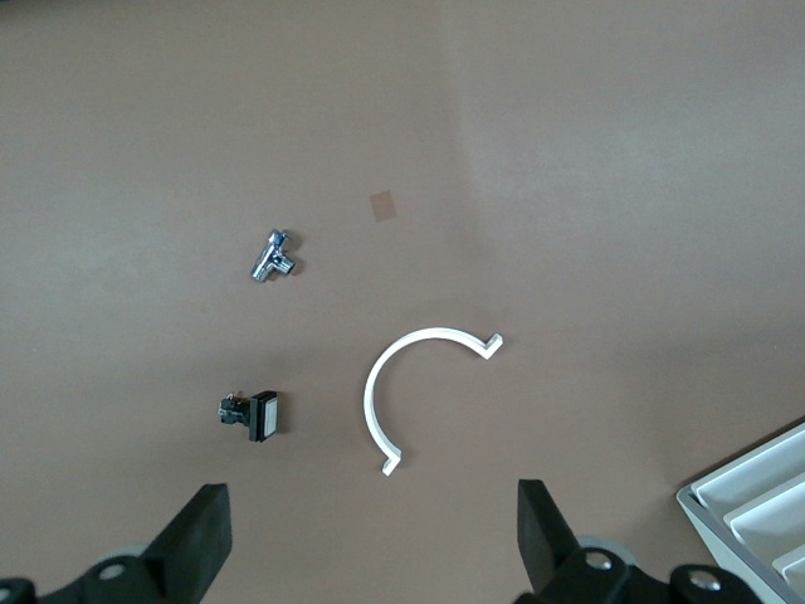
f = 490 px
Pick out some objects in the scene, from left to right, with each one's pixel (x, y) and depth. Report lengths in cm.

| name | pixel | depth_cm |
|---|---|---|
| black electrical connector | [258, 413] | 52.4 |
| silver metal tee fitting | [273, 258] | 52.3 |

